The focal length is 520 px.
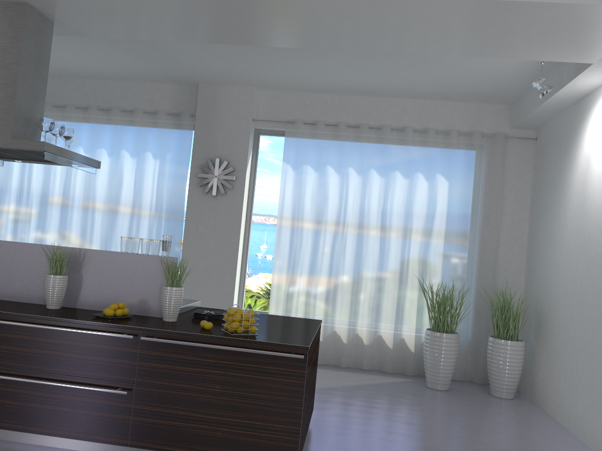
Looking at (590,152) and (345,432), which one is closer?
(345,432)

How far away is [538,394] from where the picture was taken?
567 cm

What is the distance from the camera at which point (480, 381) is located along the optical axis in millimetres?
6350

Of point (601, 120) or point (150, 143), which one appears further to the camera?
point (150, 143)

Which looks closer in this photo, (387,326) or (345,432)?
(345,432)

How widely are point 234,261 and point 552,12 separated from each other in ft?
14.8

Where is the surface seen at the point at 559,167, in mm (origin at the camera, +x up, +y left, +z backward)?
(635, -2805, -5659)

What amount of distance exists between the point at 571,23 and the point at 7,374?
4.53 m

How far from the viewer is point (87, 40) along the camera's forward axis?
570 cm

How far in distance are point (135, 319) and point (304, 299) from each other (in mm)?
3240

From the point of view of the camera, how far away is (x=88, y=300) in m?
3.89

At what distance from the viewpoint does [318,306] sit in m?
6.67

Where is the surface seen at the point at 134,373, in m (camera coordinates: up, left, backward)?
(-0.95, 1.07, -3.35)

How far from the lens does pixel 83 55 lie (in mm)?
6215

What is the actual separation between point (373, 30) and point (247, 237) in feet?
11.8

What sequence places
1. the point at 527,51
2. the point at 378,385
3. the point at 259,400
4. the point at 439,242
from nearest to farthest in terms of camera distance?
the point at 259,400 < the point at 527,51 < the point at 378,385 < the point at 439,242

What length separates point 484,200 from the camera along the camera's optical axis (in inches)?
257

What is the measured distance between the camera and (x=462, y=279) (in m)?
6.46

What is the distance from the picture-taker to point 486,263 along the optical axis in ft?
21.1

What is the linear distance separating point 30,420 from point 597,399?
436 cm

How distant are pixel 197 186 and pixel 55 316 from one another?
11.6 ft

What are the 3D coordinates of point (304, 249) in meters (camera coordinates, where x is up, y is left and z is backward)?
(-0.31, -0.05, -6.72)

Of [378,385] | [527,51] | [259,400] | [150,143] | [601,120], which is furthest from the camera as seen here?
[150,143]
